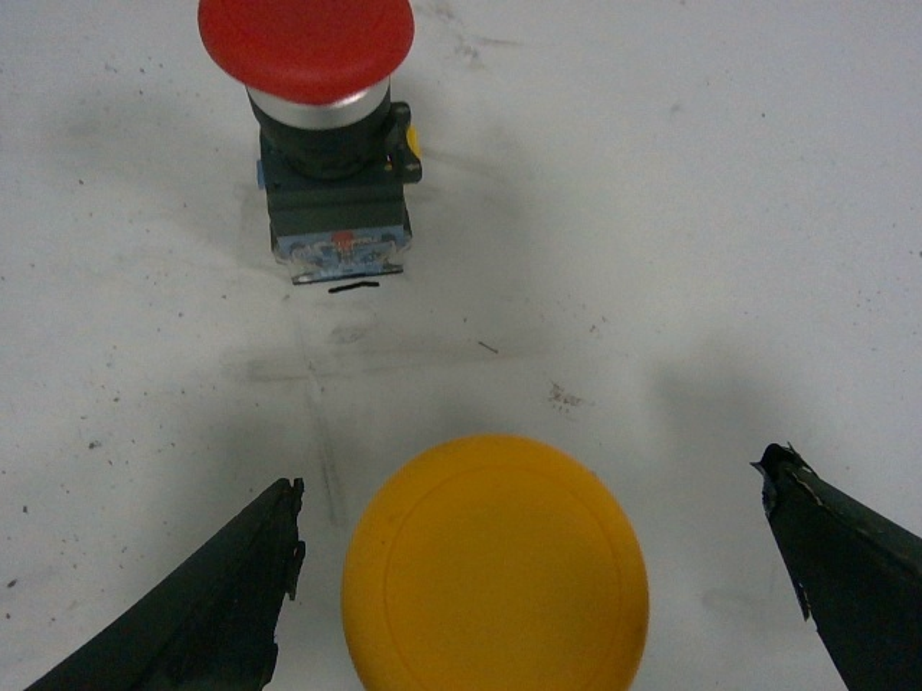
Which wording, closer to or farther from, turns 'the yellow button @ (494, 575) is ___ the lens than the red-capped button @ (303, 51)' into a correct statement? Answer in JSON.

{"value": "closer to"}

Does reaching the yellow button @ (494, 575) with the camera take a longer move than reaching the red-capped button @ (303, 51)? Answer in JSON.

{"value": "no"}

Which half of the frame is the better place to drop a tool that must not touch the red-capped button @ (303, 51), left or right? Answer in JSON.

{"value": "right"}

If a gradient fades the image to black at its bottom edge, which of the yellow button @ (494, 575) or the red-capped button @ (303, 51) would be dimmed more? Answer in JSON.

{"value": "the yellow button"}

Seen from the camera, is the motion right or left when the hand shifts sideways from where the yellow button @ (494, 575) is to where the red-capped button @ (303, 51) is? Answer in JSON.

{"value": "left"}

